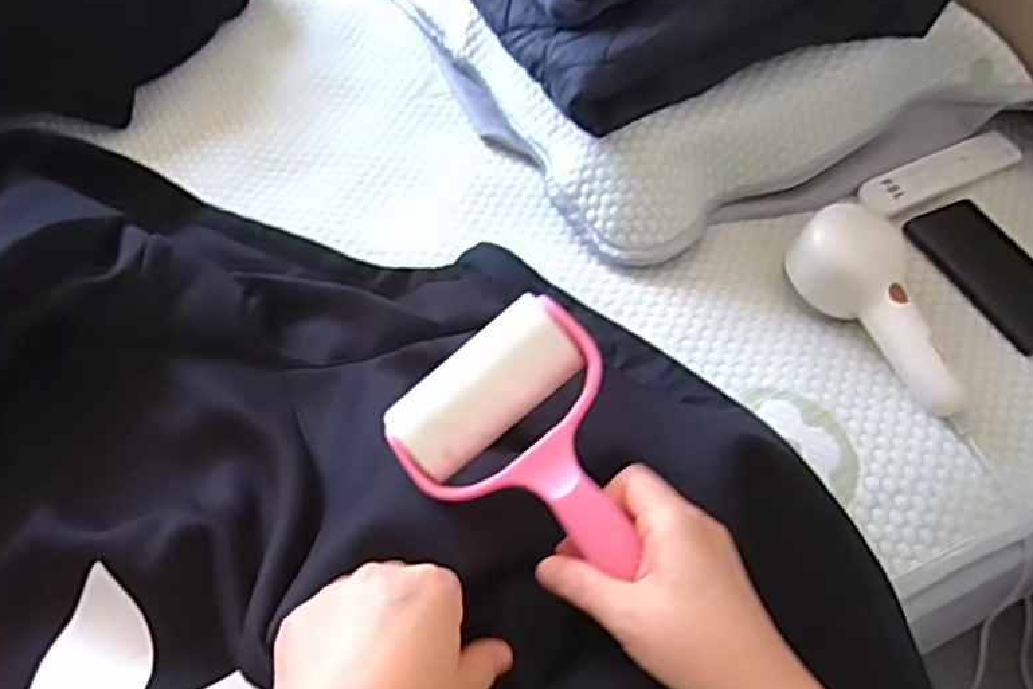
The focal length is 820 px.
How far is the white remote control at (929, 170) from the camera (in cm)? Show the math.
Opposite edges: (866, 207), (1013, 143)
True span parallel to the image plane ≈ 13.8 cm
Apparent span = sqrt((1013 - 866)^2 + (207 - 143)^2) = 160 px
Depth = focal length * true span / apparent span = 820 * 13.8 / 160 = 70.7 cm
